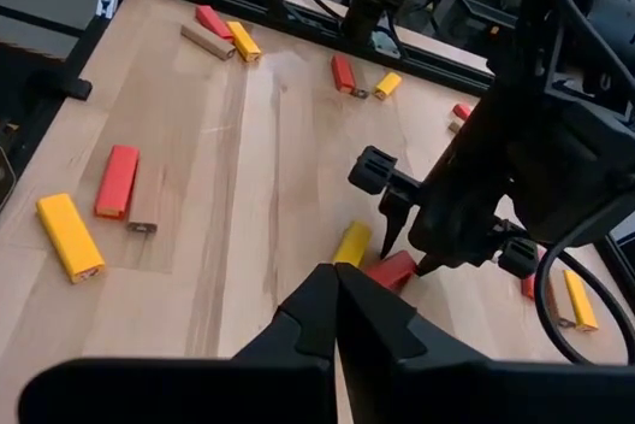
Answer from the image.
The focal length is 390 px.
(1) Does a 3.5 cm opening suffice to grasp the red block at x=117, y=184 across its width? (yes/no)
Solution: yes
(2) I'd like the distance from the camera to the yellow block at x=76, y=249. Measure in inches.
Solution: ~11.5 in
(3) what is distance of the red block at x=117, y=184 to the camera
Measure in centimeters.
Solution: ~33.9 cm
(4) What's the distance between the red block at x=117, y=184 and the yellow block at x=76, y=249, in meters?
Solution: ~0.071 m
